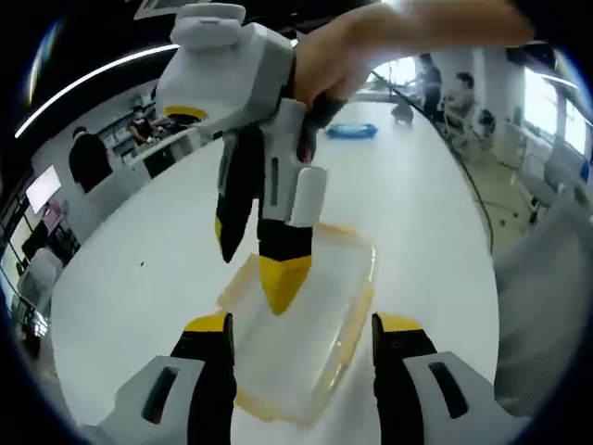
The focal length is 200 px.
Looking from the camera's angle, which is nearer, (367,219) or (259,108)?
(259,108)

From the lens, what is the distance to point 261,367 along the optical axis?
6.41 inches

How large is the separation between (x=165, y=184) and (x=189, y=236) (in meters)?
0.462

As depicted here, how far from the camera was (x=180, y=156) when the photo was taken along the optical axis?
2649 millimetres

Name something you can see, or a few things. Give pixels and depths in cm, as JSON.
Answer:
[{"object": "tabletop", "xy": [157, 250], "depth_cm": 33.3}, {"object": "container", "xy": [301, 320], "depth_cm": 20.3}]

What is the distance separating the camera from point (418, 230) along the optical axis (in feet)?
0.899

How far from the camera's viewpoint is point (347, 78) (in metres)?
0.096

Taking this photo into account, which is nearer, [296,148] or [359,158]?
[296,148]

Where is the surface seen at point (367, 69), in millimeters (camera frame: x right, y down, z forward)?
(43, -101, 95)

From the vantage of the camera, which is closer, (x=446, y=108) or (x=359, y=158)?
(x=359, y=158)

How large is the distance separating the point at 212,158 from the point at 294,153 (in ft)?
2.557

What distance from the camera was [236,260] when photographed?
0.940 ft

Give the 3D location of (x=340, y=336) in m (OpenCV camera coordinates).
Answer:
(0.040, 0.120, 0.181)

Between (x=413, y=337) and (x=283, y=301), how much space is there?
0.265 feet

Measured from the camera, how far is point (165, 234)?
1.226 ft

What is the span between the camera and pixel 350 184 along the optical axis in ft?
1.315

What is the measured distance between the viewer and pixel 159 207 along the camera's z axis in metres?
0.489

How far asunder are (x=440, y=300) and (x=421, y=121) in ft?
3.297
